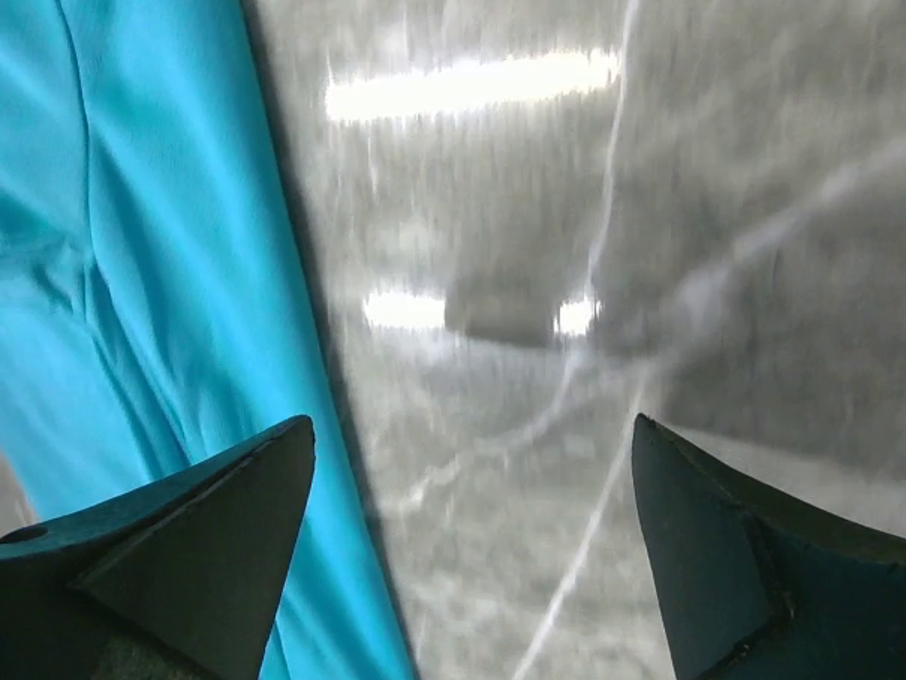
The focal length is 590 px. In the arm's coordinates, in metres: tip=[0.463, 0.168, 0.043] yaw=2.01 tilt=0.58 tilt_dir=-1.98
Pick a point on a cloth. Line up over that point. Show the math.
Cloth: at (157, 328)
Going straight down, the gripper lands at: (508, 385)
Error right in the image ≈ -0.129 m
Error up in the image ≈ 0.001 m
Image right, in the arm's axes = (cos(yaw), sin(yaw)) = (cos(2.01), sin(2.01)) = (-0.425, 0.905)
Image up, in the arm's axes = (-sin(yaw), cos(yaw)) = (-0.905, -0.425)
Move = error right · image right + error up · image up = -0.129 · (-0.425, 0.905) + 0.001 · (-0.905, -0.425) = (0.054, -0.117) m
Target = tip + move = (0.463, 0.168) + (0.054, -0.117) = (0.517, 0.051) m
Length of the move = √(0.054² + (-0.117)²) = 0.129 m
Lined up before moving (within 0.02 m)? 0.129 ≥ 0.02, so no
